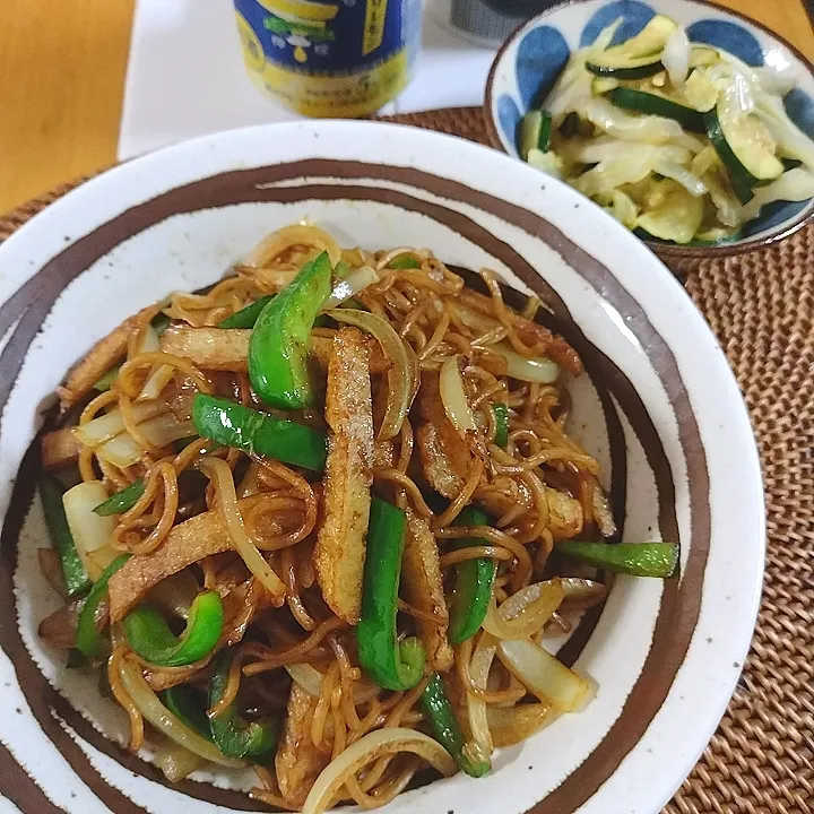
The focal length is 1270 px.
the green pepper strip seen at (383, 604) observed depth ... 37.2 cm
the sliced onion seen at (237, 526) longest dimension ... 4.9 cm
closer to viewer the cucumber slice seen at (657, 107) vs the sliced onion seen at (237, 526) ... the sliced onion
